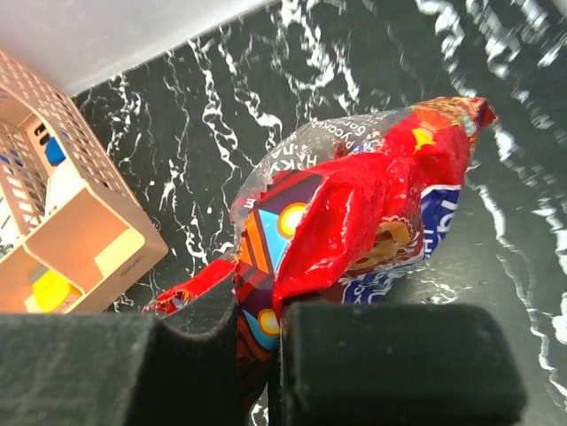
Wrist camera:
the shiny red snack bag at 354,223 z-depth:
9 centimeters
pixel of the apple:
not in this picture
